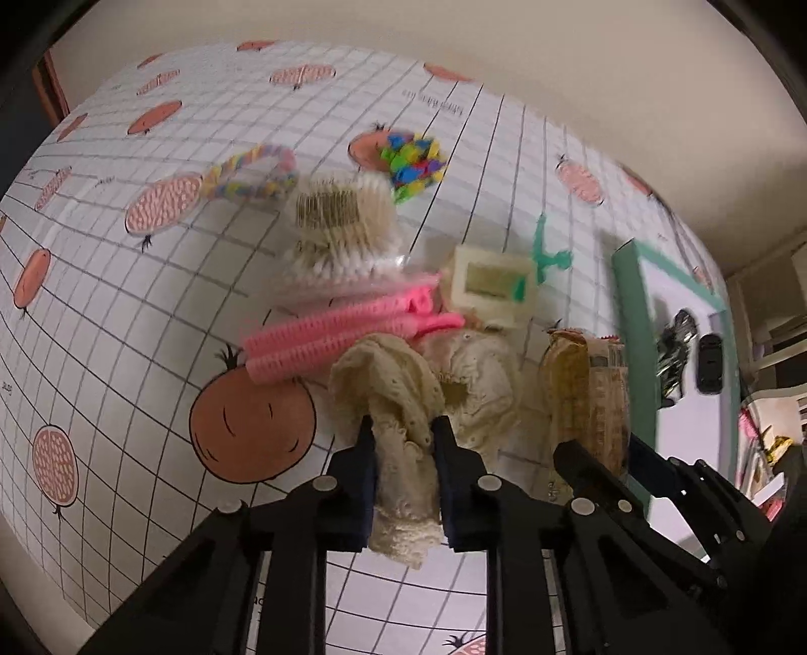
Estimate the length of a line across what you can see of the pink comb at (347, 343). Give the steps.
True size ≈ 10.2 cm
Edges: (248, 373), (452, 313)
Size in the image = √((452 - 248)² + (373 - 313)²) = 213 px
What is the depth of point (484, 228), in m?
0.203
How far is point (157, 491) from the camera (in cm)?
11.8
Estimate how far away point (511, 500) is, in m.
0.070
